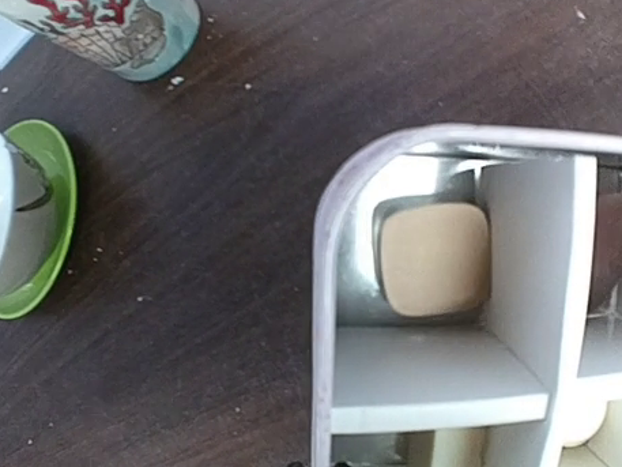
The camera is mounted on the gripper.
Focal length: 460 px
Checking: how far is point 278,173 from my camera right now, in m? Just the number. 0.249
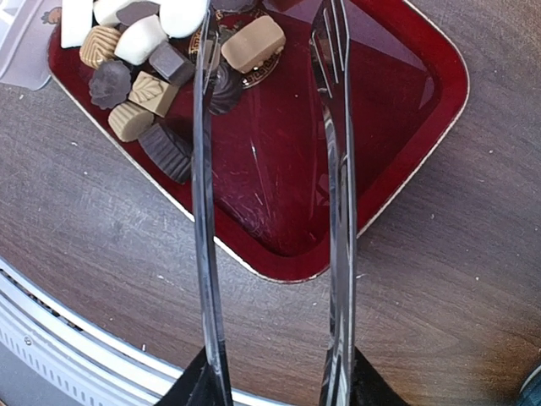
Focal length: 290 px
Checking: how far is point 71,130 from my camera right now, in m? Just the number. 0.165
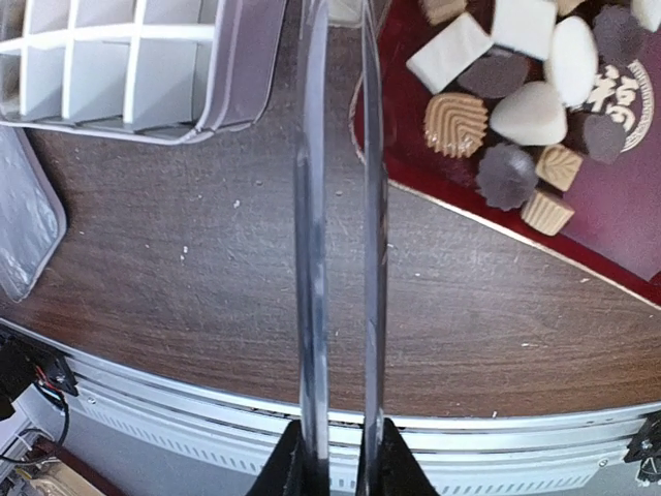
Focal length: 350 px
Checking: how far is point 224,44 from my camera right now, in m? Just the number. 0.106
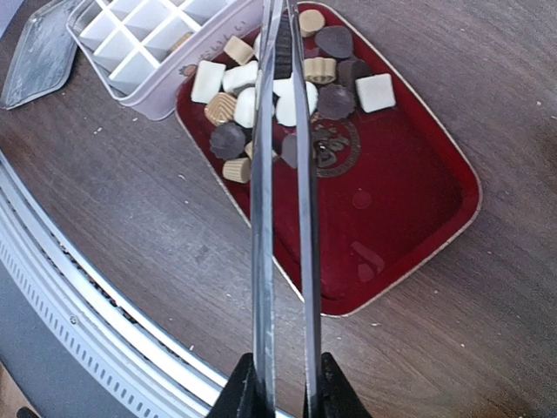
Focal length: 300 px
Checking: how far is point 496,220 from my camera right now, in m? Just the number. 0.211
